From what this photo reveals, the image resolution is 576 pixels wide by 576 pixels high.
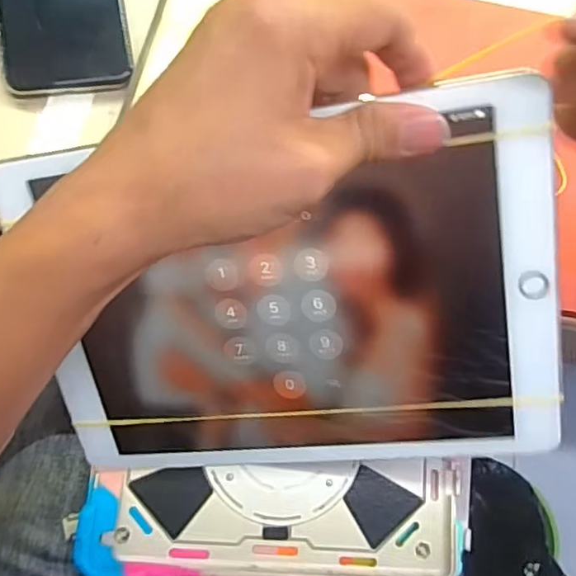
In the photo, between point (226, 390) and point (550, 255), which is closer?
point (550, 255)

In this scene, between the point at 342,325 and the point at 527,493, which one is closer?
the point at 342,325

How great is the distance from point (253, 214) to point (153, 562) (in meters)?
0.292

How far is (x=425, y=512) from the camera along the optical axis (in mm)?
421

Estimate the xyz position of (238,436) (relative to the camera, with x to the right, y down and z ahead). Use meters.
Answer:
(-0.024, 0.074, 0.298)

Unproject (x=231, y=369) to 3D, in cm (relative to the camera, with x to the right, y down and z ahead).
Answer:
(-2.7, 3.8, 28.2)

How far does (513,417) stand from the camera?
0.266 meters

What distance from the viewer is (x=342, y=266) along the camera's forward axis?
0.829 feet

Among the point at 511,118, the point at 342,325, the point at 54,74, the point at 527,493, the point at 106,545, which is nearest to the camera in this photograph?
the point at 511,118

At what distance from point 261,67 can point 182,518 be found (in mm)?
324

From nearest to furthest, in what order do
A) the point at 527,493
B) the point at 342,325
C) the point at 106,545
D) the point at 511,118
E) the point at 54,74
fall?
the point at 511,118 < the point at 342,325 < the point at 54,74 < the point at 106,545 < the point at 527,493

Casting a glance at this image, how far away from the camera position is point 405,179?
23.2 cm

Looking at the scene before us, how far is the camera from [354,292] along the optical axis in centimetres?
25.6

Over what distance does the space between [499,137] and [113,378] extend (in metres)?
0.211

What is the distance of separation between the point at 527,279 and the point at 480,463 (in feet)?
2.248

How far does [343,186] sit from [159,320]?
0.357 feet

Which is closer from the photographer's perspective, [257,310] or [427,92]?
[427,92]

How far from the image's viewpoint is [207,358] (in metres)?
0.282

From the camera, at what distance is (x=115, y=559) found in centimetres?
38.6

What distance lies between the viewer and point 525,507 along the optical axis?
824 millimetres

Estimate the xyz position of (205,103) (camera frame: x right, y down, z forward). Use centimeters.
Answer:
(-2.5, -5.7, 17.9)

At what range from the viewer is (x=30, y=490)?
40.4cm

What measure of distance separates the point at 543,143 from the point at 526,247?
42mm
